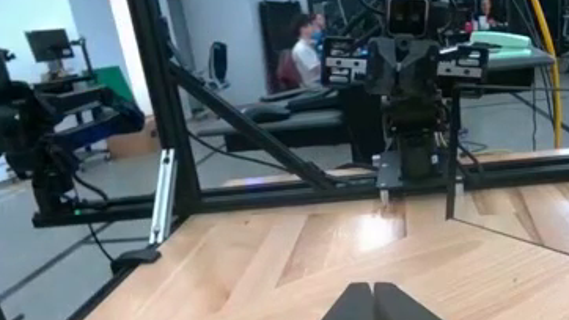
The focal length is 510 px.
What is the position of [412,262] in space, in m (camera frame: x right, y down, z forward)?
(0.113, 0.090, 0.435)

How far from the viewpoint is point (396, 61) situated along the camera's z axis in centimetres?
55.4

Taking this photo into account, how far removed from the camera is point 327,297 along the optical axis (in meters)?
0.394

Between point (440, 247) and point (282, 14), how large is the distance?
5298 millimetres

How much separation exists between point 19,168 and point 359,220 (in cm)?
56.0

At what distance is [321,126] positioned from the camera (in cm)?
113.5

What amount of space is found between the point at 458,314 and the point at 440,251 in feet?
0.353

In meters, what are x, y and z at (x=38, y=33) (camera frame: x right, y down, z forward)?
(-2.407, -1.229, 5.397)

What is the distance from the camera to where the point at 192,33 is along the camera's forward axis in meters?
5.570

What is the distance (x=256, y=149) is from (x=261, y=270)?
333 mm

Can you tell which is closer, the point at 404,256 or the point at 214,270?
the point at 404,256

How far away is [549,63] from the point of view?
0.958m

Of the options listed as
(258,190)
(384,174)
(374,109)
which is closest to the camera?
(384,174)

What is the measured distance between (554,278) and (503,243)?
2.83 inches

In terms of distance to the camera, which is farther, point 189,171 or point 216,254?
point 189,171

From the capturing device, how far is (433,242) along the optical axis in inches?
18.42

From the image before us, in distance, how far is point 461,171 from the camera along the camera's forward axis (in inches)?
28.78

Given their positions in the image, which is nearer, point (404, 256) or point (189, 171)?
point (404, 256)

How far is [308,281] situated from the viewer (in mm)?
427

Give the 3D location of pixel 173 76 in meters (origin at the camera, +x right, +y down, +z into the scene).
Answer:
(-0.158, -0.120, 0.774)

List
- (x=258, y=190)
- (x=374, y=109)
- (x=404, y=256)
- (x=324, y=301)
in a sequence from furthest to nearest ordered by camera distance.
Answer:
(x=374, y=109), (x=258, y=190), (x=404, y=256), (x=324, y=301)

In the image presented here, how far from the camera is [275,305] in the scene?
39.7cm

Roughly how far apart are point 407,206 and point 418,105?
140mm
